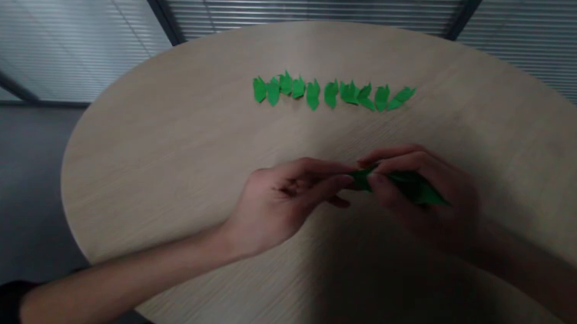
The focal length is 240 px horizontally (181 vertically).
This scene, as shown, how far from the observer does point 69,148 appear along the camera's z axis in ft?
1.192

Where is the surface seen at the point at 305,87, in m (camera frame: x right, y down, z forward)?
(0.031, -0.180, 0.414)

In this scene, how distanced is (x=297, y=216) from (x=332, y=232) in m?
0.091

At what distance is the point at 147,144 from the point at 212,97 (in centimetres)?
15.0

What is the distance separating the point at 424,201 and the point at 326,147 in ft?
0.570

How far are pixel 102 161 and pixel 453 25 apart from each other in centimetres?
120.1

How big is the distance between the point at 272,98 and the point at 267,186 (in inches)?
10.82

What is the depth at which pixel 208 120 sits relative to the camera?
15.42 inches

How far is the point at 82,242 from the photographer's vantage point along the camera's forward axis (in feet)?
0.951

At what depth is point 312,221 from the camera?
0.289 metres

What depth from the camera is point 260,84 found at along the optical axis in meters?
0.405

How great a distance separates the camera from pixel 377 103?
15.89 inches

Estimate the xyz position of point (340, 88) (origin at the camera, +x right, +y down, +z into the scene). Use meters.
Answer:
(0.096, -0.176, 0.412)

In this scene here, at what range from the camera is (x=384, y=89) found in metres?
0.380

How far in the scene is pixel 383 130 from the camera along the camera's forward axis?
369 mm

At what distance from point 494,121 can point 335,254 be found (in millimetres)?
382

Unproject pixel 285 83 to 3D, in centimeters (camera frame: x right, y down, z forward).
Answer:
(-0.5, -19.2, 41.8)

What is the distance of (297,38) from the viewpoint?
57.0cm
